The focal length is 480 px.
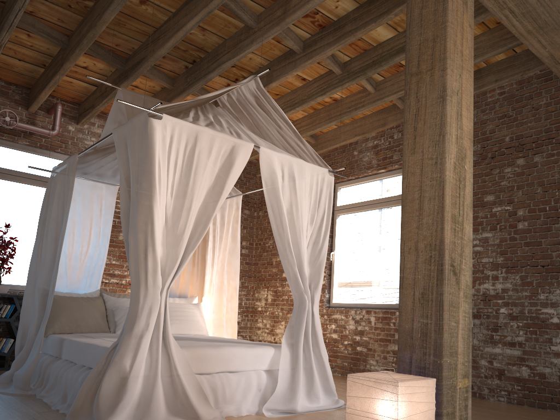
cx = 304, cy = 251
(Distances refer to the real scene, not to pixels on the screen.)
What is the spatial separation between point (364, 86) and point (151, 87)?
102 inches

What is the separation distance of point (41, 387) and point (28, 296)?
106 cm

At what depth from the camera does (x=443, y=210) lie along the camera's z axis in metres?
2.52

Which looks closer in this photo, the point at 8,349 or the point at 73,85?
the point at 8,349

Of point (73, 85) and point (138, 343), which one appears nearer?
point (138, 343)

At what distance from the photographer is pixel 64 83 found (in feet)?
19.0

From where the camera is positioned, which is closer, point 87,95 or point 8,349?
point 8,349

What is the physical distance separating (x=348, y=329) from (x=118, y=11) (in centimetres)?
440

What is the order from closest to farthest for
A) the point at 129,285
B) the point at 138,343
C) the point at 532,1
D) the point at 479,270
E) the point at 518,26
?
the point at 138,343 < the point at 532,1 < the point at 518,26 < the point at 479,270 < the point at 129,285

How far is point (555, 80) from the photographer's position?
4798 millimetres

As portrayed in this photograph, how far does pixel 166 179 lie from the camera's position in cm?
332

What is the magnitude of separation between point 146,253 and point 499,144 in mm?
3863

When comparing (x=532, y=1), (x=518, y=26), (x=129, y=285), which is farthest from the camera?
(x=129, y=285)

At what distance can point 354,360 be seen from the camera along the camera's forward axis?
6240mm

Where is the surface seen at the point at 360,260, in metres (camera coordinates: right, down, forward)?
(0.76, 0.11, 6.51)

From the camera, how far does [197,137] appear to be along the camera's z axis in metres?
3.46

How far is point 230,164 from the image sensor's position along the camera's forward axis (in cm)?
364

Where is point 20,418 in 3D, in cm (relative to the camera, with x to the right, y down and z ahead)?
(-188, 111, 321)

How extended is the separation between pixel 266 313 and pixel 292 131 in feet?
13.3

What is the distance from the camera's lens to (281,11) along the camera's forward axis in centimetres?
423

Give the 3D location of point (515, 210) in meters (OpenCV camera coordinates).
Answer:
(2.16, -0.42, 4.92)

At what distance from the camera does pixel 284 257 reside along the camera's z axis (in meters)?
4.06

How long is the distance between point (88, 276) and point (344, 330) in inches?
127
